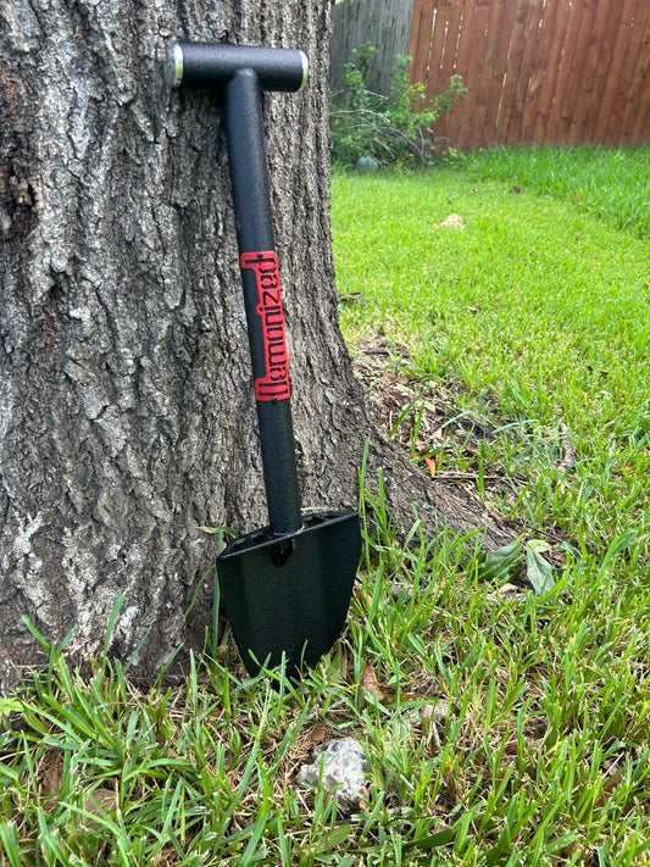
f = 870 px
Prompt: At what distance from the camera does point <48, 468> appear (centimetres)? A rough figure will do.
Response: approximately 84 centimetres

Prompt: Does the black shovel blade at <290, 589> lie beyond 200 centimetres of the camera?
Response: no

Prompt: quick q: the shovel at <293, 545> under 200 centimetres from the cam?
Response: yes

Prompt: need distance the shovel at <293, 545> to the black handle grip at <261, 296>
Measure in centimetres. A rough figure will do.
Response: approximately 25 centimetres

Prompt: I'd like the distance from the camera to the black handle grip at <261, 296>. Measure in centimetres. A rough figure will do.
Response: approximately 82 centimetres

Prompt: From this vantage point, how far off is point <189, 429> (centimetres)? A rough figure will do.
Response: approximately 90 centimetres

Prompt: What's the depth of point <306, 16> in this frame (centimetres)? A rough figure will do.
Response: approximately 88 centimetres

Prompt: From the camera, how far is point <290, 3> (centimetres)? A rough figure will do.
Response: approximately 86 centimetres

